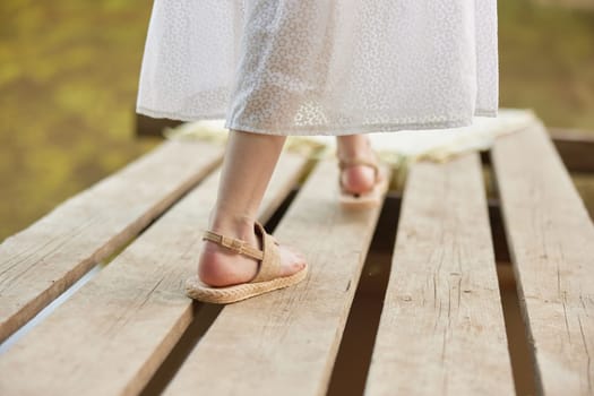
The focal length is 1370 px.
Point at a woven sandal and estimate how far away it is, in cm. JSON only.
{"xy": [257, 282], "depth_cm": 202.3}
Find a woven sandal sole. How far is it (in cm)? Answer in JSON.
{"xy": [240, 289], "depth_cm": 199.2}
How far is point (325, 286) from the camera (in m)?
2.080
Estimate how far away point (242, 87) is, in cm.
194.9
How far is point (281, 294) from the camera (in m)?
2.033
